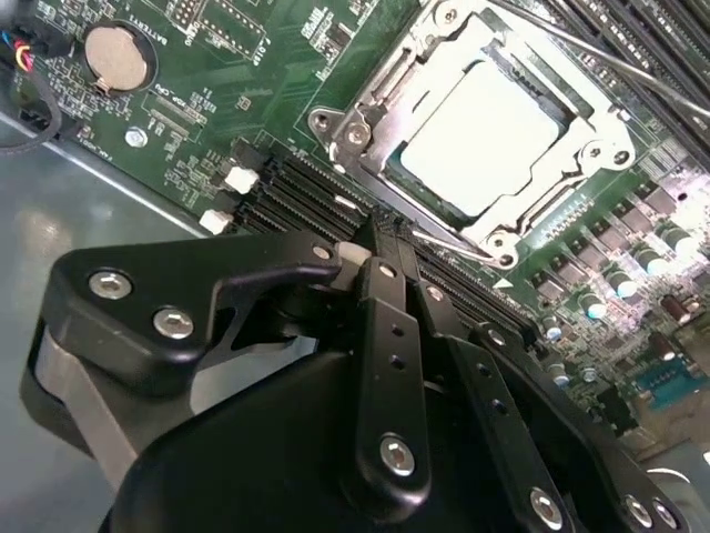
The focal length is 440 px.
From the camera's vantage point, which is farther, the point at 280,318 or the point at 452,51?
the point at 452,51

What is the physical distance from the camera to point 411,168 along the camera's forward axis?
0.513 feet

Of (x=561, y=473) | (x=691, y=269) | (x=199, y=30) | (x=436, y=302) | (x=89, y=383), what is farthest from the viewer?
(x=691, y=269)

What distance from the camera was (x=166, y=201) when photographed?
0.18 m

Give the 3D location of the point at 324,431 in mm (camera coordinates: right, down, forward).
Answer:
(-4, 26, 69)

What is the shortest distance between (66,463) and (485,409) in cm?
24.8

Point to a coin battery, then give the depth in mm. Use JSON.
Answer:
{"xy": [117, 58], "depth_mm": 143}

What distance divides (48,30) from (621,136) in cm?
19.4

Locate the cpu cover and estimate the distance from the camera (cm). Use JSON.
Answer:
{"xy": [372, 104], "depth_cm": 14.8}

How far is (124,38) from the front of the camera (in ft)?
0.46

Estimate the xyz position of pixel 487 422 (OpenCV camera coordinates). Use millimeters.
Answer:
(24, 28, 77)

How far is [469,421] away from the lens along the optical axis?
80 mm

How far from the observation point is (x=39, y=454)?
23.6cm

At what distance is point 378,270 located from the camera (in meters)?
0.12

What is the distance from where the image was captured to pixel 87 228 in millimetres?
147

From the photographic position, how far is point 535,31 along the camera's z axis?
137mm

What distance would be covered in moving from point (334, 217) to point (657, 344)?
15.8 cm

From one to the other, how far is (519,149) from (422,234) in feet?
0.16

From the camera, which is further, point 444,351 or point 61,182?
point 61,182
